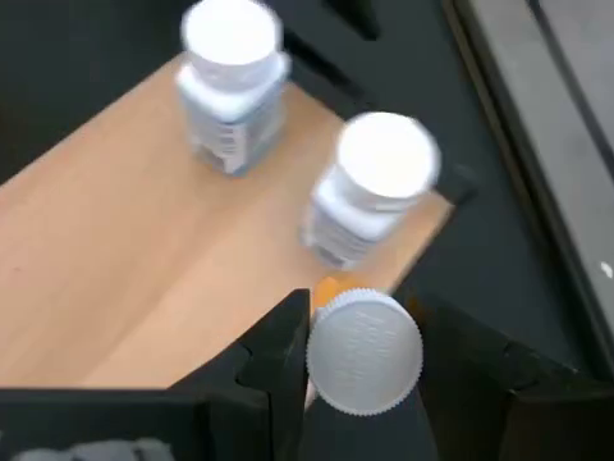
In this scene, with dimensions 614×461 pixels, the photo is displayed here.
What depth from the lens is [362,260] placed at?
0.233 metres

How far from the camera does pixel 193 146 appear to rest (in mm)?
236

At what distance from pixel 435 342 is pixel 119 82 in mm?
440

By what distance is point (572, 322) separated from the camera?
392 millimetres

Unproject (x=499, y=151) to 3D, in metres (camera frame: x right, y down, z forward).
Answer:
(0.217, -0.089, 0.458)

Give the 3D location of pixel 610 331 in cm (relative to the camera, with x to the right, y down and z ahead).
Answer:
(28.5, 9.4, 37.7)

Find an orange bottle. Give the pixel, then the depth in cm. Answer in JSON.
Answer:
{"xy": [363, 350], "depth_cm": 9.0}

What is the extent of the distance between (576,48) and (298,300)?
83.62 inches

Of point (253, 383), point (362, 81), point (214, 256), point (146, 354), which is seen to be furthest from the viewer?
point (362, 81)

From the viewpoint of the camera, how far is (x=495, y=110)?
1.544 feet

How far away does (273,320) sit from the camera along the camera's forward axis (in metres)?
0.084

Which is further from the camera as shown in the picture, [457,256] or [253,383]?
[457,256]

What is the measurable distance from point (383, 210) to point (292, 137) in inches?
4.34

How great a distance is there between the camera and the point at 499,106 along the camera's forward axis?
1.518 ft

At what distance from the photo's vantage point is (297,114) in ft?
0.861

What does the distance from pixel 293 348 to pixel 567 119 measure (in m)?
1.773

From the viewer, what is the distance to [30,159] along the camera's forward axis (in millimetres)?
382

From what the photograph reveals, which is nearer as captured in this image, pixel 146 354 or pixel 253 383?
pixel 253 383
